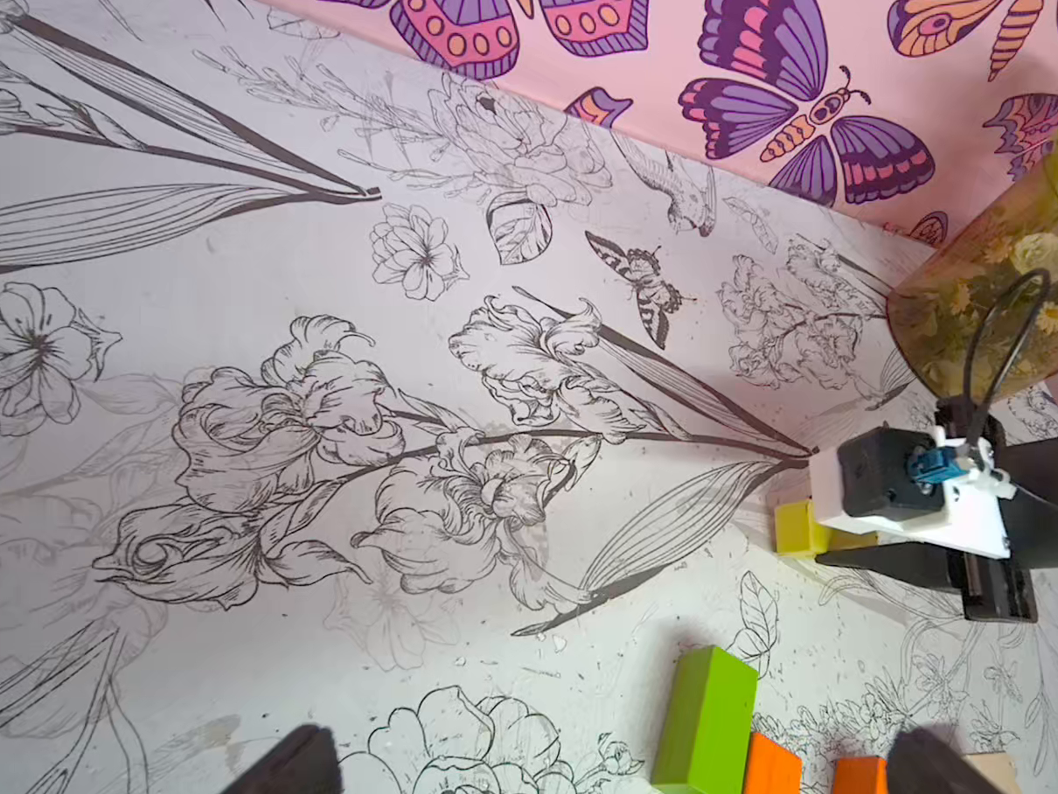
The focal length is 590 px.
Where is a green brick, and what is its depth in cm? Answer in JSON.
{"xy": [699, 754], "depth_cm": 26.0}
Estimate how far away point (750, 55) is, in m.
0.51
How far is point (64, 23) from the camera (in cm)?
29.7
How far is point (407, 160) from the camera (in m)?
0.37
